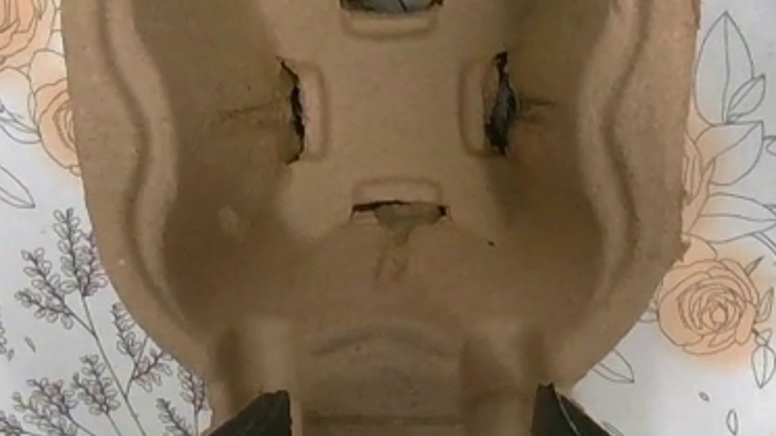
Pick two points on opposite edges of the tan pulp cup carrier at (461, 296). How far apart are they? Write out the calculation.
Actual size ≈ 9.5 cm
Edges: (122, 296), (649, 296)
Size in pixels = 649 − 122 = 527 px
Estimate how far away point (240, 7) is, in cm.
15.8
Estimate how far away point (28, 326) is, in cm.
24.0
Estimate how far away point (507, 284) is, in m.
0.163
